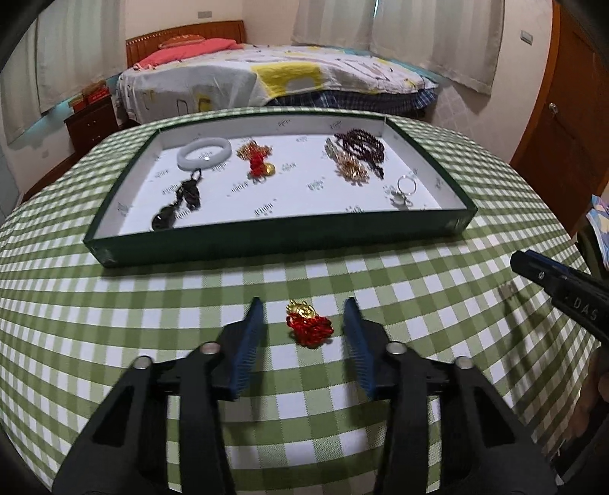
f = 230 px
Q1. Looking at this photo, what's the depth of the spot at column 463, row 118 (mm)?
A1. 1169 millimetres.

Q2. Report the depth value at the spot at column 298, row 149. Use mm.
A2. 266 millimetres.

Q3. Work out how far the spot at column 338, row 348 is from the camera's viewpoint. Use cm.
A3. 12.4 centimetres.

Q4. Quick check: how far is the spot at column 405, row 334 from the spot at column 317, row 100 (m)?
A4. 0.630 metres.

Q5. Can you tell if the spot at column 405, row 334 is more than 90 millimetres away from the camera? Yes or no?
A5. Yes.

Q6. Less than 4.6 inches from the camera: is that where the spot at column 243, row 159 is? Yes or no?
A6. No.

